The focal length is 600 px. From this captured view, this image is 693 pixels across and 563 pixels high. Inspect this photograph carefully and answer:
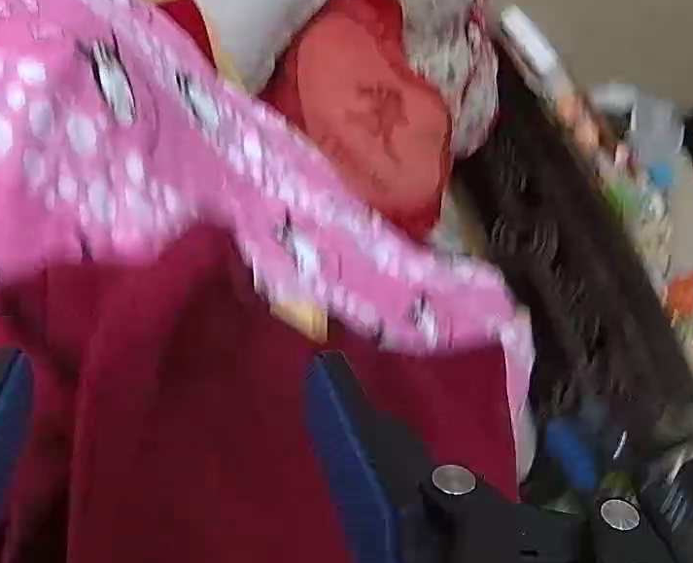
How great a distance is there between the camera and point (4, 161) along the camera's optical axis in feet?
0.625

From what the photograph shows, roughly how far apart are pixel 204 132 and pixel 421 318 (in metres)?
0.279

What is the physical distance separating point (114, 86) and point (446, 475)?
26.7 centimetres

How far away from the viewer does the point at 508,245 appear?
1.324 metres

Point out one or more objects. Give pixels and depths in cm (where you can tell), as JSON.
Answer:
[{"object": "dark red garment", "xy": [224, 462]}, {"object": "red heart cushion", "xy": [369, 112], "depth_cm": 87.6}]

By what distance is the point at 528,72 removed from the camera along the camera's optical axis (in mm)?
1386

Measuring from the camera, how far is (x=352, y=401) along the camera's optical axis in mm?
105

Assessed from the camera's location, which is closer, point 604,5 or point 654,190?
point 604,5

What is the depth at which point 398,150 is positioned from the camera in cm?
91.1

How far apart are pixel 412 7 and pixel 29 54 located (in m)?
0.848

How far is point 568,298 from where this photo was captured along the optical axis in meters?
1.210

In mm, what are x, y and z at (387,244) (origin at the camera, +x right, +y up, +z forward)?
(42, 36, 604)

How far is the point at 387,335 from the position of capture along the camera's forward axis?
47.2 cm

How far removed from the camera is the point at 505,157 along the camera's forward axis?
53.90 inches

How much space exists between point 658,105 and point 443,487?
1.801 metres

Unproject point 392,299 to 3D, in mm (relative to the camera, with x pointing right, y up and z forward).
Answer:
(41, -16, 528)

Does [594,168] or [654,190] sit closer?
[594,168]

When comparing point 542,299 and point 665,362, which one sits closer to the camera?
point 665,362
